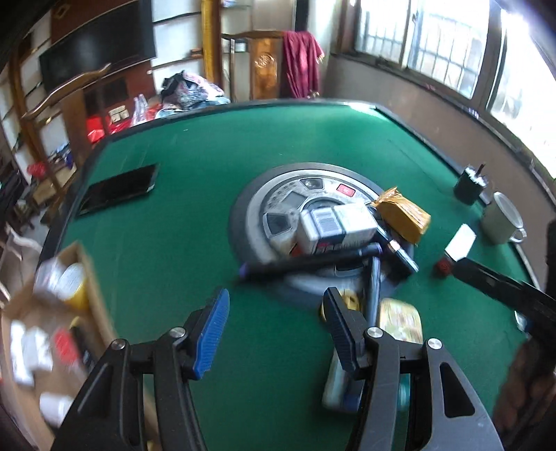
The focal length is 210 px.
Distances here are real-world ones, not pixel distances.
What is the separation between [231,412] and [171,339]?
11.5 centimetres

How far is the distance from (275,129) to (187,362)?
1.383 feet

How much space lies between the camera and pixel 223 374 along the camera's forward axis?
0.474 ft

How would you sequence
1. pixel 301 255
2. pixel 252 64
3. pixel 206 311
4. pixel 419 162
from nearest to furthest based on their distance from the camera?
pixel 206 311, pixel 301 255, pixel 419 162, pixel 252 64

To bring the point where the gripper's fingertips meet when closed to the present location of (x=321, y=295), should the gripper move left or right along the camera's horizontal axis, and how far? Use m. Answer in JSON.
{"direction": "right", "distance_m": 0.043}

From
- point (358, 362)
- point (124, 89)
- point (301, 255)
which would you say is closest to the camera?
point (358, 362)

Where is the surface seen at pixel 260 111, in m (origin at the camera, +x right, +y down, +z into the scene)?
(-0.038, -0.301, 0.459)

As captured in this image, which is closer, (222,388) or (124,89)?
(222,388)

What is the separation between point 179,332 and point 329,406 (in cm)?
12.3

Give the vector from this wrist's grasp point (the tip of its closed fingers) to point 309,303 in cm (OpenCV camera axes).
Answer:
(3.1, 2.8, 5.6)

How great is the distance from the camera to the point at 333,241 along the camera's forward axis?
0.637ft

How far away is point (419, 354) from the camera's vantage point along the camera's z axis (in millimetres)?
62

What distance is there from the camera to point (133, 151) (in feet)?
1.164

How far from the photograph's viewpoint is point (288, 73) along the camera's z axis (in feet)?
2.898

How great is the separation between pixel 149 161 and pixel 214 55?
1.775 meters

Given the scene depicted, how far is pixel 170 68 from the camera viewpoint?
1326mm

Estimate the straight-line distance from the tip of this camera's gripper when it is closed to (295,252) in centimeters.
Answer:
8.4

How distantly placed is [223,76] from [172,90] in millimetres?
511

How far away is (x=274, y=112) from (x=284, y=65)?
0.738m

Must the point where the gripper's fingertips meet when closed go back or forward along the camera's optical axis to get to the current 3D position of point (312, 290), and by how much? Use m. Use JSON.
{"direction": "forward", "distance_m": 0.064}

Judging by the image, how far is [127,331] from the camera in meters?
0.156

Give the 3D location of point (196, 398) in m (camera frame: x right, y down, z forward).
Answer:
(-0.066, 0.135, 0.128)

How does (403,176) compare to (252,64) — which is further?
(252,64)

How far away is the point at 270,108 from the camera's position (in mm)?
476

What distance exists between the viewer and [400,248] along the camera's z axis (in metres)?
0.202

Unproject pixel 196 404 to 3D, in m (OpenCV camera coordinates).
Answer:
(-0.065, 0.140, 0.125)

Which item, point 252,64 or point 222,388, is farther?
point 252,64
